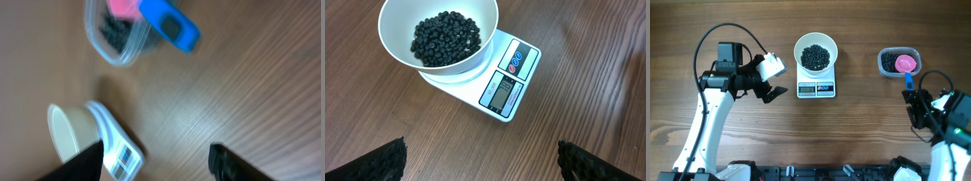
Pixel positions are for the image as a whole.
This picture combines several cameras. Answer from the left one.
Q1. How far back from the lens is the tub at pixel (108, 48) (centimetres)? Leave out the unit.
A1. 25

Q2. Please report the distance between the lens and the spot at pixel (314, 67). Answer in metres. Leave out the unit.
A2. 0.15

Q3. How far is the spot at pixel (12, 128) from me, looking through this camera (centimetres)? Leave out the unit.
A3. 64

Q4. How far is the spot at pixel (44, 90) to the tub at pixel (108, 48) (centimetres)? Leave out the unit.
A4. 53

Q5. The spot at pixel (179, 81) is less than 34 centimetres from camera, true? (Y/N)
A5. Y

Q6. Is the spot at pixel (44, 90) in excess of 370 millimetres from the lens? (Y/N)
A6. Y

